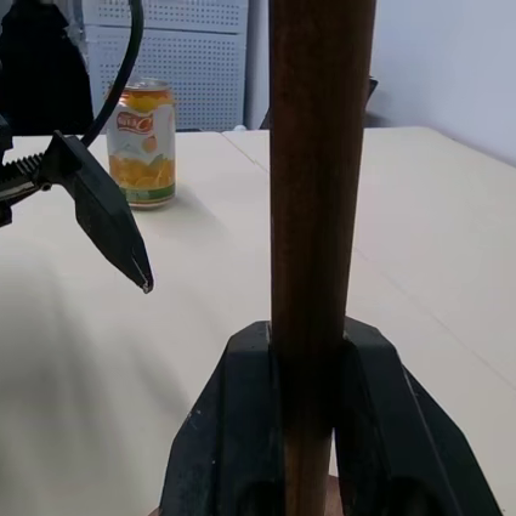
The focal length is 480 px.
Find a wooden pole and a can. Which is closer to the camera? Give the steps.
Wooden pole: pixel (321, 37), depth ≈ 6.0 cm
Can: pixel (142, 126), depth ≈ 41.2 cm
Compare the depths: 6.0 < 41.2
Closer: wooden pole
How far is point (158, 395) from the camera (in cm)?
25.5
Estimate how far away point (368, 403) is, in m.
0.068
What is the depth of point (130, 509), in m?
0.199
